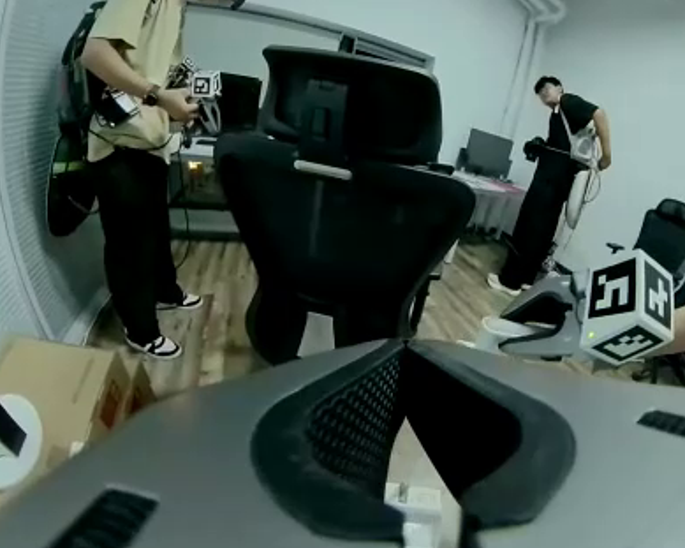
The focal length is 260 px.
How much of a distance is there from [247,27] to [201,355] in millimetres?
2223

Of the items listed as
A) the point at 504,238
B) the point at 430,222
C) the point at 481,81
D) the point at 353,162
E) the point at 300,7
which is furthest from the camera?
the point at 504,238

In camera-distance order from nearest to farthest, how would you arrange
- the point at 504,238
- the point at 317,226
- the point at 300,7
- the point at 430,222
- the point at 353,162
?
the point at 353,162 < the point at 430,222 < the point at 317,226 < the point at 300,7 < the point at 504,238

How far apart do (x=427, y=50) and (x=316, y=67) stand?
234.2cm

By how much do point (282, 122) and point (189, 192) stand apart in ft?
8.16

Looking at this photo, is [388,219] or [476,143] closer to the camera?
[388,219]

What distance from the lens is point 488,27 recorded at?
1.64 metres

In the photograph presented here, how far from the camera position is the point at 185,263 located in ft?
6.01

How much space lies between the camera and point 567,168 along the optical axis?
1294 millimetres

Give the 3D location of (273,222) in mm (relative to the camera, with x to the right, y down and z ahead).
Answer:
(-146, -103, 563)

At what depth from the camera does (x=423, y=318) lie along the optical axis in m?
1.64

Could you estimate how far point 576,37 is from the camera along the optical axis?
1.36 meters

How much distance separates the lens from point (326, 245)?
1.802 feet

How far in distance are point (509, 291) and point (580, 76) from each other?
7.941ft

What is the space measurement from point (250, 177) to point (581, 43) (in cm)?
345.6

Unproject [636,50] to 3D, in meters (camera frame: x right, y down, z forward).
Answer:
(2.577, -1.911, 0.881)

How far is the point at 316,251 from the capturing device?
570 mm

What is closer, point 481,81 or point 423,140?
point 423,140

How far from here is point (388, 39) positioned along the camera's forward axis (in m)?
1.66

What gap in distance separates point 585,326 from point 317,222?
451mm

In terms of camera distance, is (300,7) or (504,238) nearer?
(300,7)

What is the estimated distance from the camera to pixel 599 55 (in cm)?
122.9

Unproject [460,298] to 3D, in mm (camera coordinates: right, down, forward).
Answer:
(854, 209, 1858)
